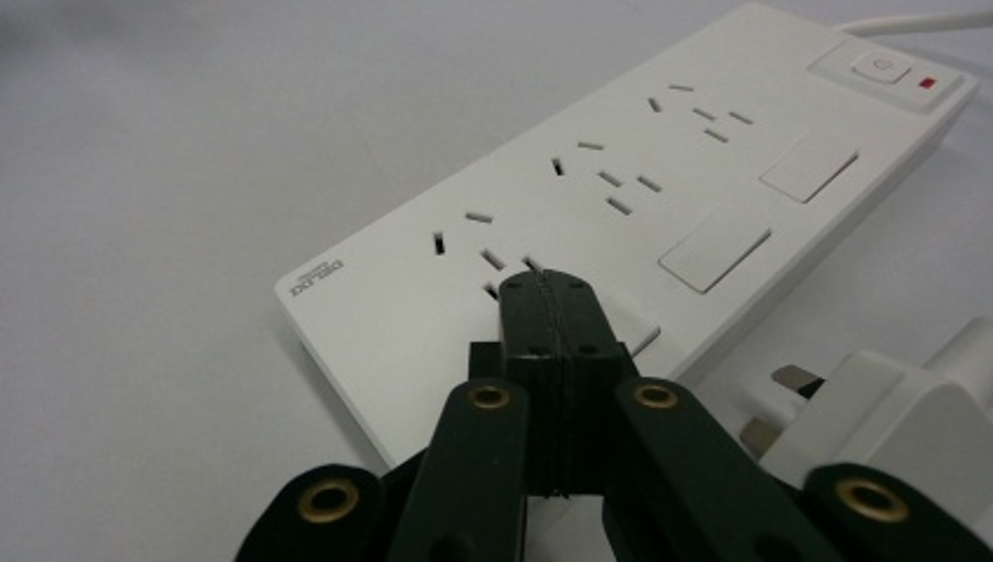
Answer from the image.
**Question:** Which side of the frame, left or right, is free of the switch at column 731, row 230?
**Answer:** left

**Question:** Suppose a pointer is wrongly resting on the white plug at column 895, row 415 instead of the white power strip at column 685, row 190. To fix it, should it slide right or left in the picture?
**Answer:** left

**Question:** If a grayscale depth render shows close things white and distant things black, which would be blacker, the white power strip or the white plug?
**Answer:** the white power strip

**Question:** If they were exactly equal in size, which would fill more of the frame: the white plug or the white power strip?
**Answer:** the white plug

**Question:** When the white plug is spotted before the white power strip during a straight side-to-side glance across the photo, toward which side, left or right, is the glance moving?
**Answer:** left

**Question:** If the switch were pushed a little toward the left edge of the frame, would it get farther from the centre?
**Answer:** no

